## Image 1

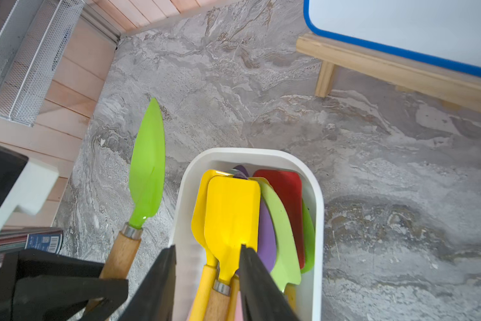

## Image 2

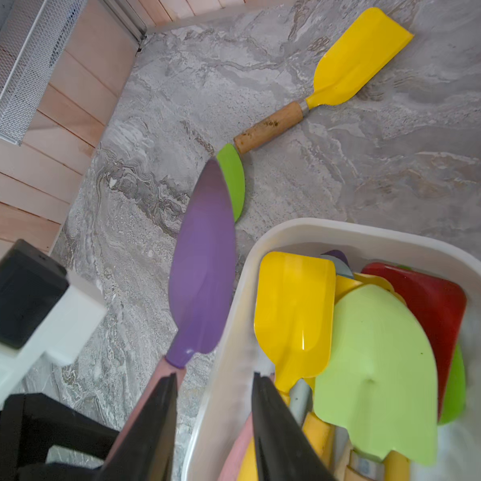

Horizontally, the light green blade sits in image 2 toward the right.
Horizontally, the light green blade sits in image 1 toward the left.
